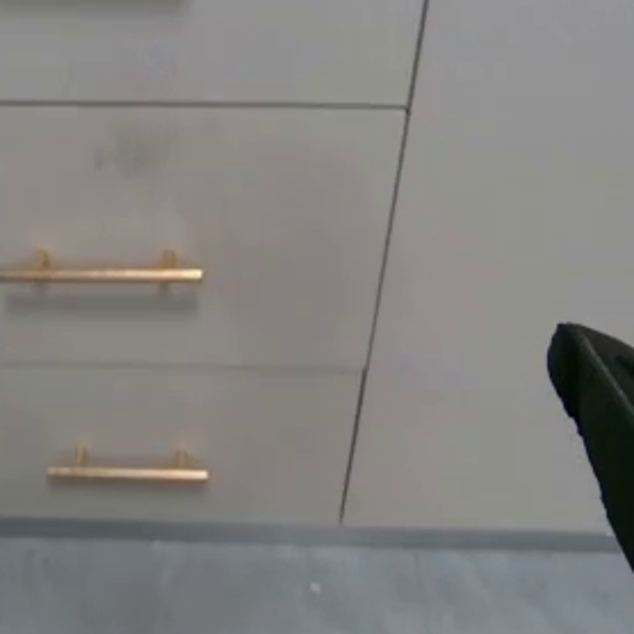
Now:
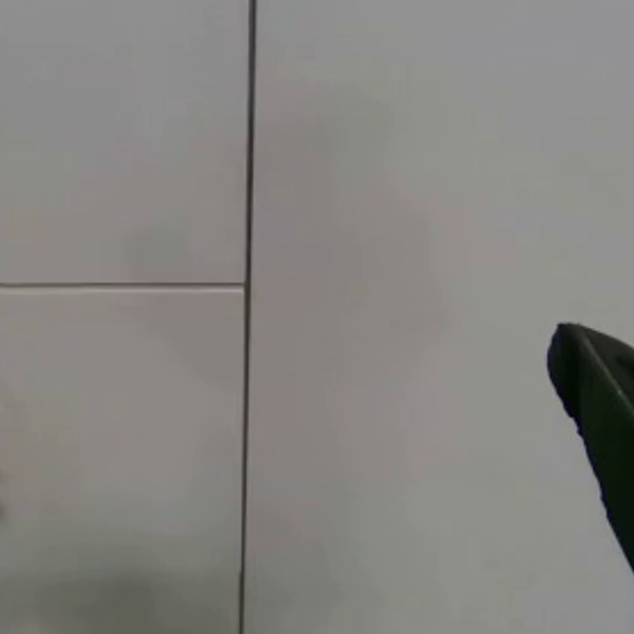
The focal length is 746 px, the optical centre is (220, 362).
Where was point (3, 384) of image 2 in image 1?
[218, 184]
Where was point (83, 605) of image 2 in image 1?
[228, 399]
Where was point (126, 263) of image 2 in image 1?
[319, 84]
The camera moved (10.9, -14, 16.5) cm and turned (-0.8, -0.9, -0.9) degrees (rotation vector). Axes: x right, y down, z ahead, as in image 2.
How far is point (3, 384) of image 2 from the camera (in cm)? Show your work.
Same point in image 1: (218, 184)
Lens distortion: small
Without the rotation = (218, 184) rotated by (0.8, 0.9, 0.9) degrees = (233, 173)
Shift in x = 233 - 3 = 230 px
Pixels from centre = 233 - 220 = 13 px
Depth = (focal length × move right - pixels from centre × move ahead) / shift = (746 × 10.9 - 13 × 16.5) / 230 = (8131.4 - 214.5) / 230 = 7916.9 / 230 = 34.4 cm
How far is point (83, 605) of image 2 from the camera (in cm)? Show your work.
Same point in image 1: (228, 399)
Lens distortion: small
Without the rotation = (228, 399) rotated by (0.8, 0.9, 0.9) degrees = (239, 389)
Shift in y = 389 - 605 = -216 px
Pixels from centre = 389 - 362 = 27 px
Depth = (focal length × move down - pixels from centre × move ahead) / shift = (746 × (-14) - 27 × 16.5) / (-216) = (-10444 - 445.5) / (-216) = -10889.5 / (-216) = 50.4 cm
